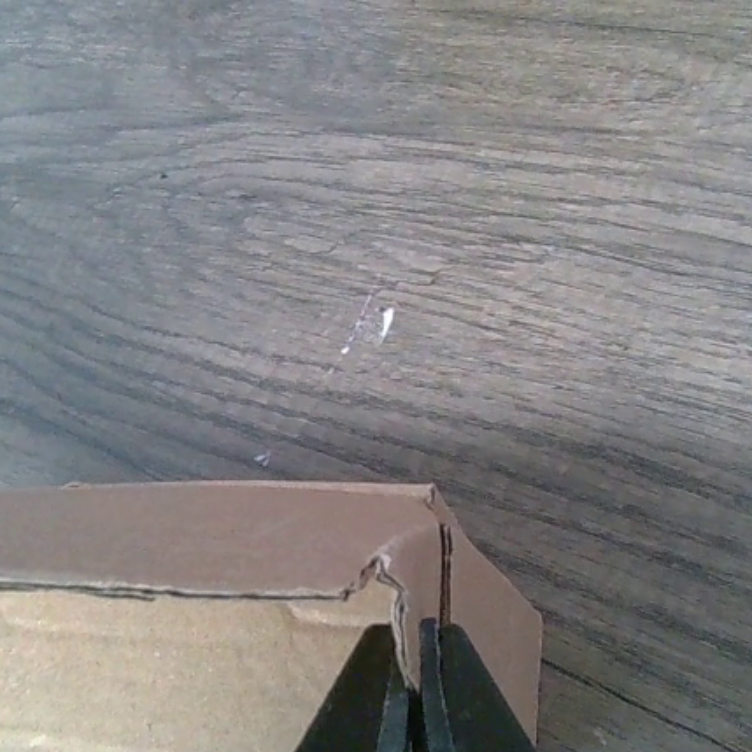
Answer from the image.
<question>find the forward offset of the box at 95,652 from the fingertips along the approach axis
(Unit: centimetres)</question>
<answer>I'd say 1.3 cm.</answer>
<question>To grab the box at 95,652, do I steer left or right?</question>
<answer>Left!</answer>
